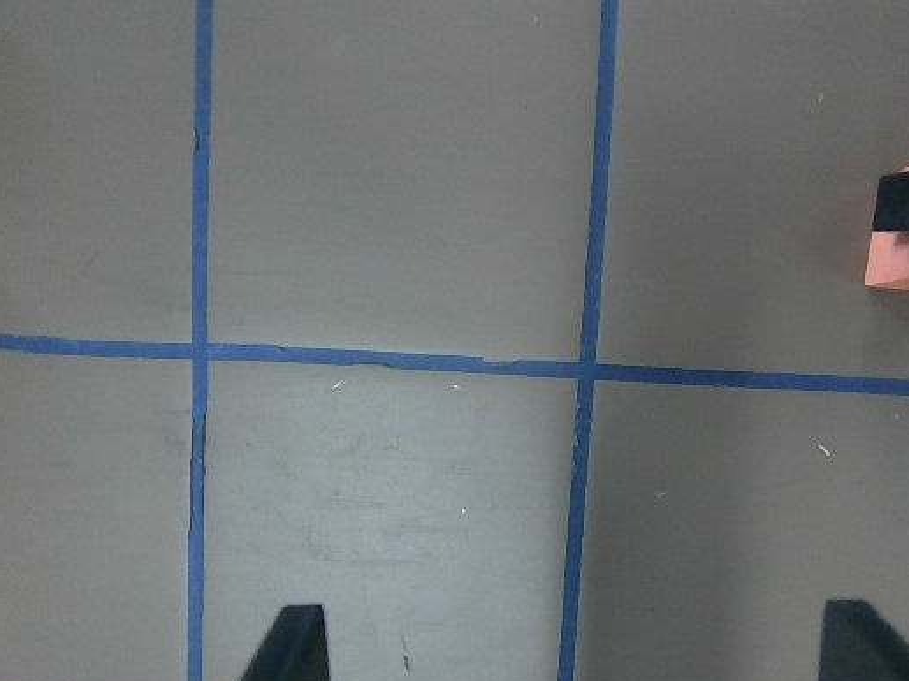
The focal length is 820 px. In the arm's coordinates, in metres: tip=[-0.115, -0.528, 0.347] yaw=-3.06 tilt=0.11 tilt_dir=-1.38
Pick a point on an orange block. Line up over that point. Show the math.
Orange block: at (904, 263)
Spot straight below the gripper: (552, 430)
Offset right in the image ≈ 0.188 m
Offset up in the image ≈ 0.093 m
Image right, in the arm's axes = (cos(yaw), sin(yaw)) = (cos(-3.06), sin(-3.06)) = (-0.997, -0.082)
Image up, in the arm's axes = (-sin(yaw), cos(yaw)) = (0.082, -0.997)
Move = offset right × image right + offset up × image up = 0.188 × (-0.997, -0.082) + 0.093 × (0.082, -0.997) = (-0.180, -0.108) m
Target = tip + move = (-0.115, -0.528) + (-0.180, -0.108) = (-0.295, -0.636) m
Distance to move = √((-0.180)² + (-0.108)²) = 0.210 m
Lined up before the move (within 0.02 m)? 0.210 ≥ 0.02, so no
